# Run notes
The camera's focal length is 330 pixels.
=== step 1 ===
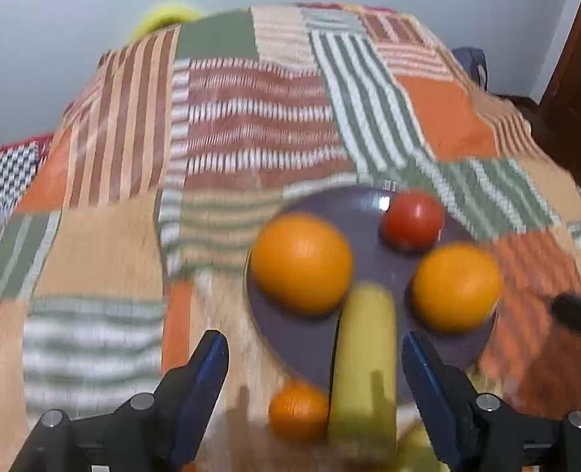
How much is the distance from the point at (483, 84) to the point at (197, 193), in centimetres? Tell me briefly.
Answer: Just about 141.3 cm.
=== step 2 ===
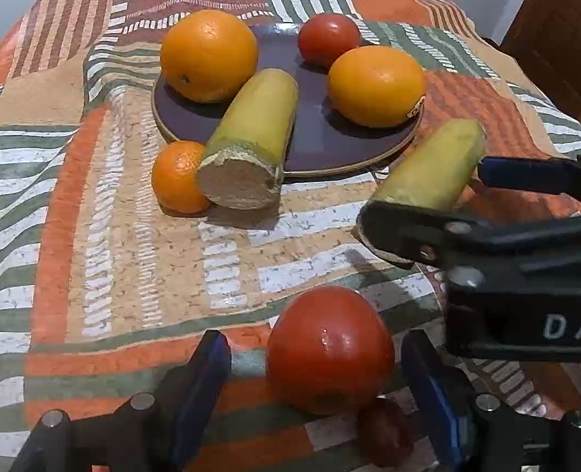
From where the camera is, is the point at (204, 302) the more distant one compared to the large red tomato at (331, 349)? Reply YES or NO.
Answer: YES
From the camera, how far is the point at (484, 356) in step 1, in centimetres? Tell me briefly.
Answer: Maybe 19.5 cm.
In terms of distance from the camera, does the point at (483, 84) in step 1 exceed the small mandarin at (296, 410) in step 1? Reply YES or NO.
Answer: YES
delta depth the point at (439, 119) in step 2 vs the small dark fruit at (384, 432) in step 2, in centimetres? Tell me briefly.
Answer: Something like 12.2 cm.
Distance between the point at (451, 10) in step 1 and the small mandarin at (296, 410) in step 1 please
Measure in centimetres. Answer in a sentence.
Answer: The distance is about 164.6 cm.
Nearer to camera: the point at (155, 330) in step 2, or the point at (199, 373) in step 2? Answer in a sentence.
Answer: The point at (199, 373) in step 2 is in front.
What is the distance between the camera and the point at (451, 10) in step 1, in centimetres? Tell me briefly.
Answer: Maybe 112.4 cm.
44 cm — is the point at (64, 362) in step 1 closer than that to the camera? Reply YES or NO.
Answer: YES
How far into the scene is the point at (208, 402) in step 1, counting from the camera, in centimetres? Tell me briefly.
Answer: Roughly 8.4 cm.
